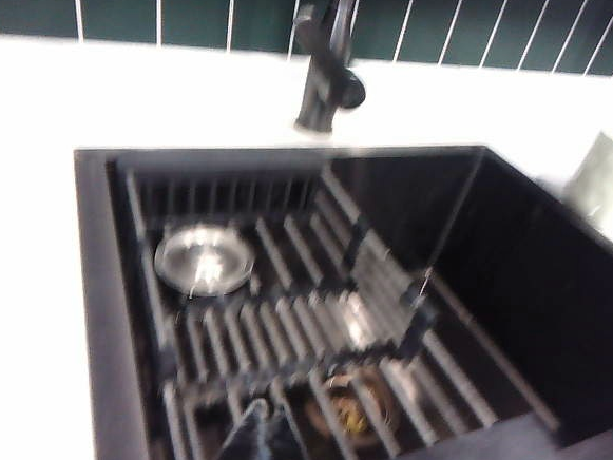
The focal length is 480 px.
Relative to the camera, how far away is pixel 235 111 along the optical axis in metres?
0.56

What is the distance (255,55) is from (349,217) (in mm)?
253

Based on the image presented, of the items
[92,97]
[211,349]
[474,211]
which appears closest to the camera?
[211,349]

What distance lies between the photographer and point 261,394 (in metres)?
0.35

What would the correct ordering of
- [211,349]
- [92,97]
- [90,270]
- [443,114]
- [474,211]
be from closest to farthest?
[90,270] < [211,349] < [92,97] < [474,211] < [443,114]

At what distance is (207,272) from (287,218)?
13.3 cm

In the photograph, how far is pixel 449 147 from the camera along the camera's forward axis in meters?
0.59

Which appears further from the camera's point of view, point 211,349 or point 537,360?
point 537,360

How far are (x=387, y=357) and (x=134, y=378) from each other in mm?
209

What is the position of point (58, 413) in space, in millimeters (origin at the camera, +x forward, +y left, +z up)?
(241, 123, -91)

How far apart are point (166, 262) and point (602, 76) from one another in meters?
0.80

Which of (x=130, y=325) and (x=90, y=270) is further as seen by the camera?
(x=90, y=270)

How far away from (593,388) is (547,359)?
58 millimetres

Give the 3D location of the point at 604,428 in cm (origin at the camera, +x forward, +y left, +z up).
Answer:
(48.6, -30.5, -20.4)

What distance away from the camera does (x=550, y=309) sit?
0.54 metres

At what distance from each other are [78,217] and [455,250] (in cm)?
48.3

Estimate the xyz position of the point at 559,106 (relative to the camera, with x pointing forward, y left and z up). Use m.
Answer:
(0.801, -0.426, 0.209)

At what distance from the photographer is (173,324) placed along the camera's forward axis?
38.6 cm

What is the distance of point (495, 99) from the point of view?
0.74 metres

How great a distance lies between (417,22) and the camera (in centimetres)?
62.8

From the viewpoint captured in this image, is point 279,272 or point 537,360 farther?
point 537,360

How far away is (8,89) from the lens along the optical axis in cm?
49.2

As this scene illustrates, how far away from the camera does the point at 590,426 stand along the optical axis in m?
0.50
